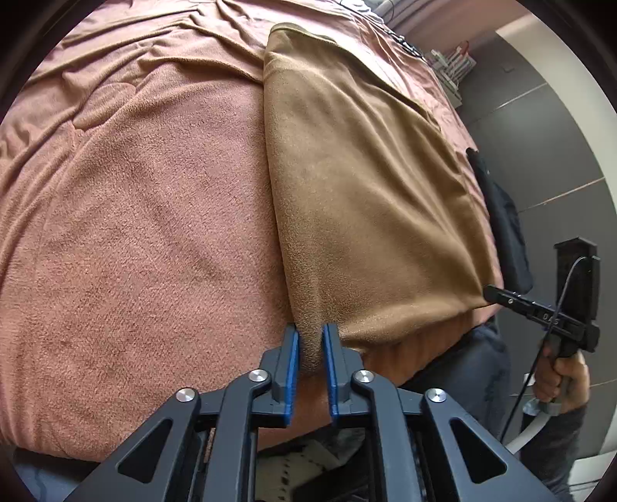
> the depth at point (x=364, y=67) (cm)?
20.9 cm.
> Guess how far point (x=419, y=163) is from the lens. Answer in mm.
226 mm.
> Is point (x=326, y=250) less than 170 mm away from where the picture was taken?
Yep.
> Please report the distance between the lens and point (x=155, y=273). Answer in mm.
94 mm.
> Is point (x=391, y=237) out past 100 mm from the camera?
Yep.
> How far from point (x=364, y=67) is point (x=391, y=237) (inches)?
9.0 in.
